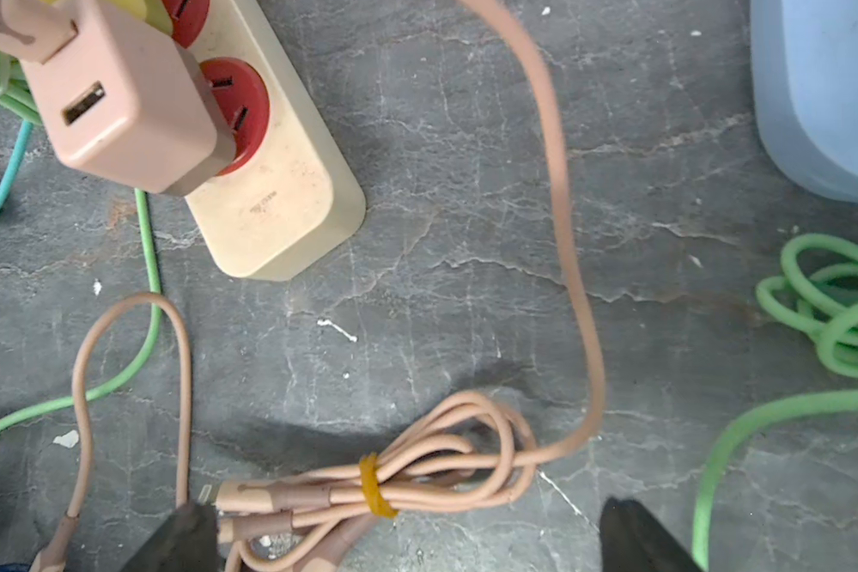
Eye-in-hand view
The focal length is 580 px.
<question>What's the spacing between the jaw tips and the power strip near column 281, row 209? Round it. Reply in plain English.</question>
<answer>The gap between the jaw tips and the power strip near column 281, row 209 is about 10 centimeters.</answer>
